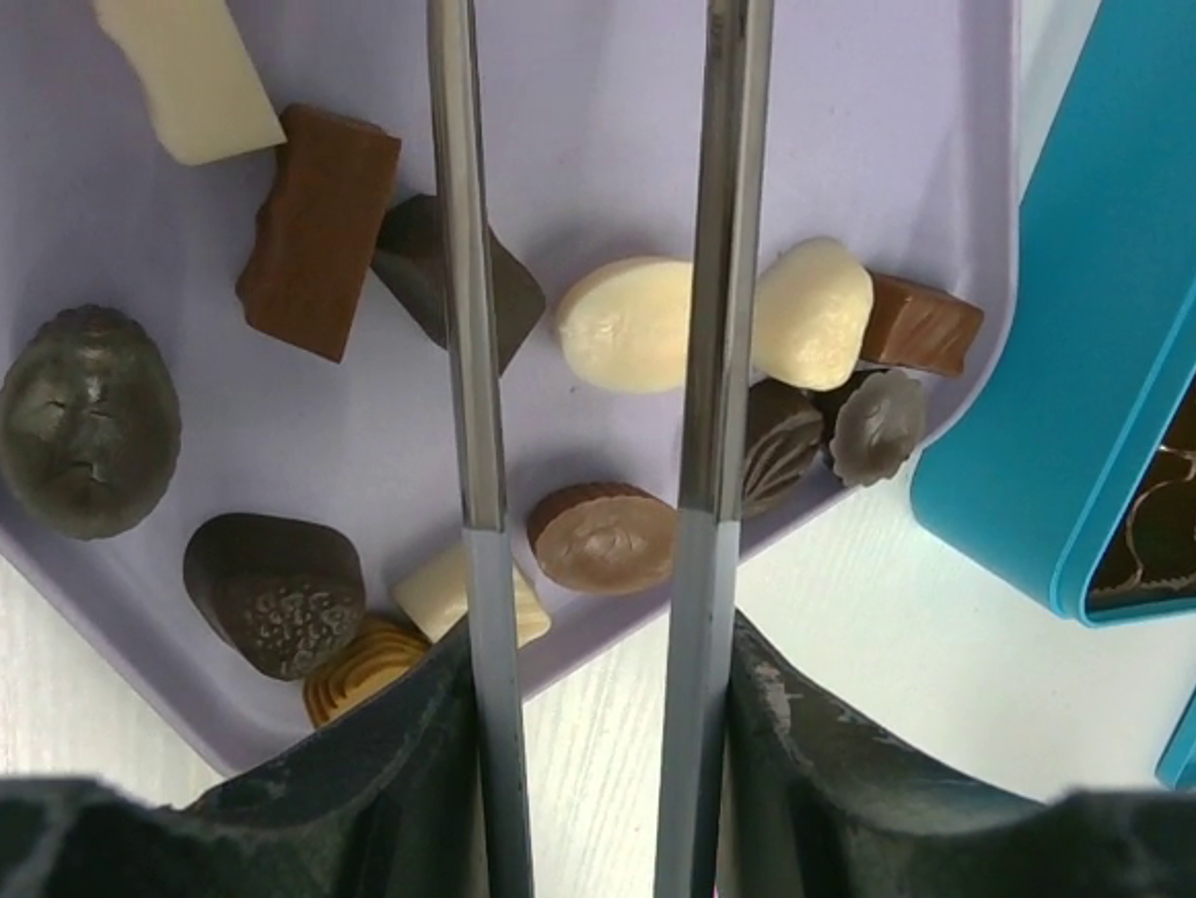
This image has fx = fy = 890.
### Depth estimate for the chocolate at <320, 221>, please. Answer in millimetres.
133 millimetres

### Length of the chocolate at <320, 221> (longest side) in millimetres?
35 millimetres

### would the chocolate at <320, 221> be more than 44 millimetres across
No

